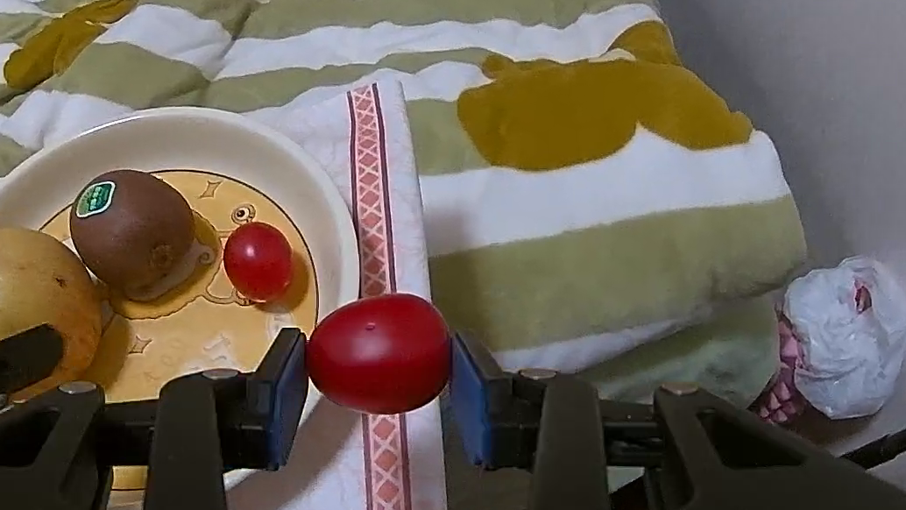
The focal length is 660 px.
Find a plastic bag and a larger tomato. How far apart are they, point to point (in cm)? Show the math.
Plastic bag: at (848, 314), depth ≈ 50.3 cm
Larger tomato: at (381, 353), depth ≈ 13.1 cm
Difference across the image ≈ 46.9 cm
Depth difference = 50.3 − 13.1 = 37.2 cm
Total distance = √(difference across the image² + depth difference²) = √(46.9² + 37.2²) = 59.9 cm
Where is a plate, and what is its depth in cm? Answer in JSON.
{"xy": [235, 171], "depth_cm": 31.2}
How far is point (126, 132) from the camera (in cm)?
31.2
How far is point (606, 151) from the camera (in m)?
0.432
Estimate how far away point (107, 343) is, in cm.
26.5
